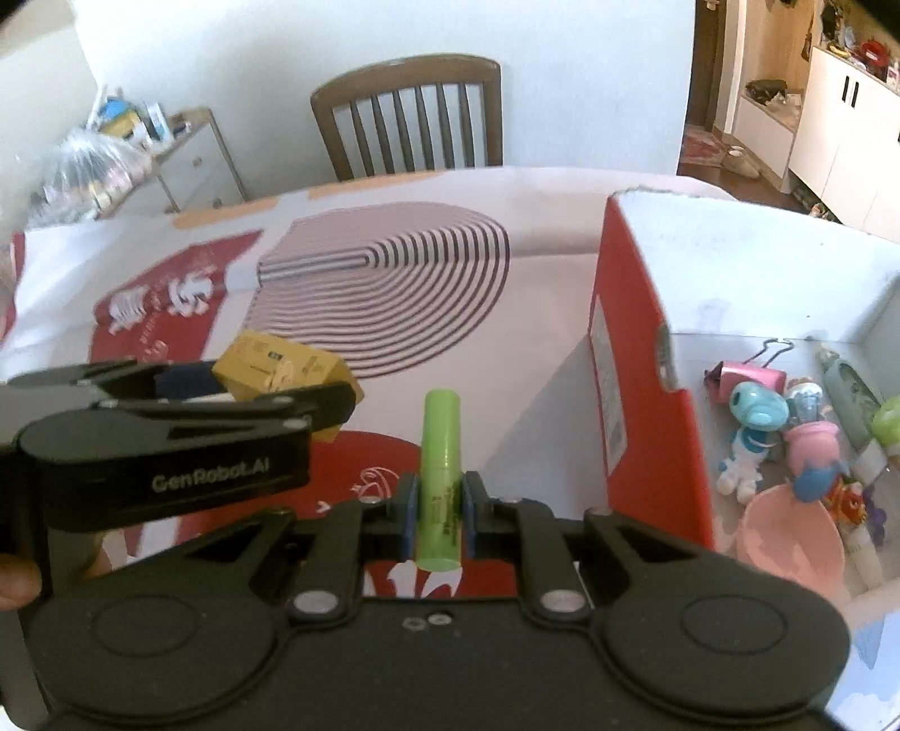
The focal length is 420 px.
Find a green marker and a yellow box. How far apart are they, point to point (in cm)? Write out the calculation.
Green marker: at (442, 473), depth ≈ 13.1 cm
Yellow box: at (257, 364), depth ≈ 18.0 cm
Difference across the image ≈ 9.3 cm
Depth difference = 18.0 - 13.1 = 4.9 cm
Total distance = sqrt(difference across the image^2 + depth difference^2) = sqrt(9.3^2 + 4.9^2) = 10.5 cm
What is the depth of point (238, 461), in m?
0.10
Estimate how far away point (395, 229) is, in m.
0.36
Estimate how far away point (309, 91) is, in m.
0.83
